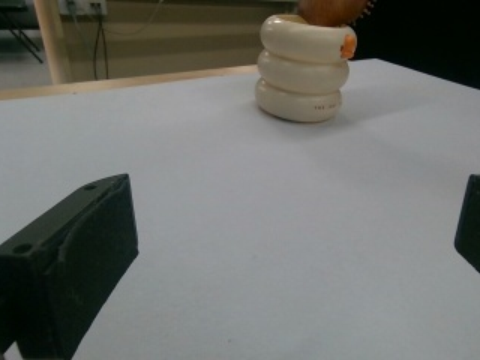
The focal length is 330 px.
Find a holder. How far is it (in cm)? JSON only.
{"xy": [303, 68], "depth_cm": 33.1}
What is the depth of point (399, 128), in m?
0.385
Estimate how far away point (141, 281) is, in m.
0.170
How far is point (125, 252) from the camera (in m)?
0.087
